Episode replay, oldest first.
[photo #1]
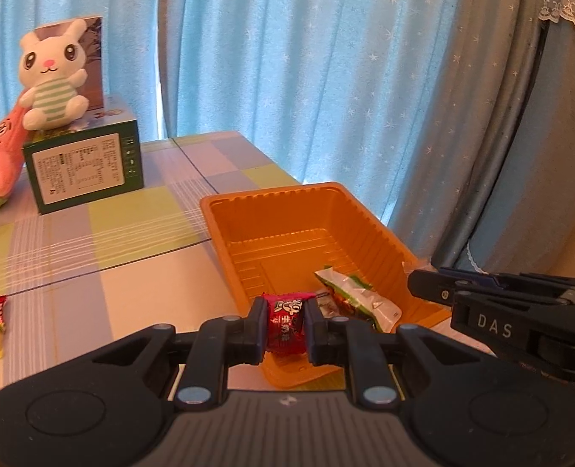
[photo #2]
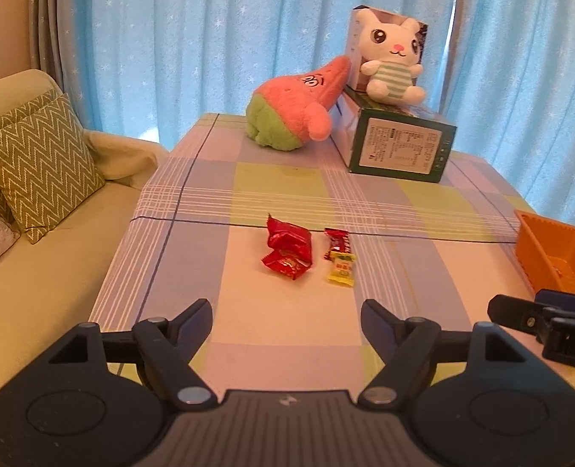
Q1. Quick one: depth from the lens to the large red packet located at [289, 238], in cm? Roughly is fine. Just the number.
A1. 37

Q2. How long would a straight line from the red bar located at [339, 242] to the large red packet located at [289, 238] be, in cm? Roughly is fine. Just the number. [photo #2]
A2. 7

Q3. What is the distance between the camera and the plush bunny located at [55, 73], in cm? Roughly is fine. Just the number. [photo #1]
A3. 35

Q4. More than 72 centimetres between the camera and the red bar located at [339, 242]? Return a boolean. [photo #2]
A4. False

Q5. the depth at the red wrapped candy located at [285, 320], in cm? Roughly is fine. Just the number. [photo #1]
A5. 13

